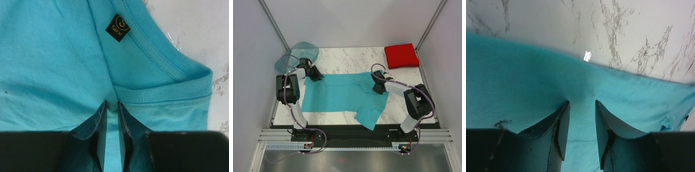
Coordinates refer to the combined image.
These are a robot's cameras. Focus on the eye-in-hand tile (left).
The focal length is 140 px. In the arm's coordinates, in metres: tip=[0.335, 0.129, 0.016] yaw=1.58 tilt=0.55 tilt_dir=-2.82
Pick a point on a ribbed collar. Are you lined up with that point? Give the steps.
Ribbed collar: pixel (168, 93)
Going straight down, the gripper lands at: (112, 105)
Offset right in the image ≈ 0.056 m
Offset up in the image ≈ 0.017 m
Image right, in the arm's axes = (cos(yaw), sin(yaw)) = (cos(1.58), sin(1.58)) = (-0.009, 1.000)
Image up, in the arm's axes = (-sin(yaw), cos(yaw)) = (-1.000, -0.009)
Move = offset right × image right + offset up × image up = 0.056 × (-0.009, 1.000) + 0.017 × (-1.000, -0.009) = (-0.018, 0.056) m
Target = tip + move = (0.335, 0.129) + (-0.018, 0.056) = (0.317, 0.185) m
Length of the move = √((-0.018)² + 0.056²) = 0.059 m
Lined up (within 0.02 m)? 0.059 ≥ 0.02, so no
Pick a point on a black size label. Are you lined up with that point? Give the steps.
Black size label: pixel (118, 28)
Going straight down, the gripper lands at: (112, 105)
Offset right in the image ≈ 0.008 m
Offset up in the image ≈ 0.076 m
Image right, in the arm's axes = (cos(yaw), sin(yaw)) = (cos(1.58), sin(1.58)) = (-0.009, 1.000)
Image up, in the arm's axes = (-sin(yaw), cos(yaw)) = (-1.000, -0.009)
Move = offset right × image right + offset up × image up = 0.008 × (-0.009, 1.000) + 0.076 × (-1.000, -0.009) = (-0.076, 0.007) m
Target = tip + move = (0.335, 0.129) + (-0.076, 0.007) = (0.259, 0.136) m
Length of the move = √((-0.076)² + 0.007²) = 0.076 m
Lined up (within 0.02 m)? 0.076 ≥ 0.02, so no
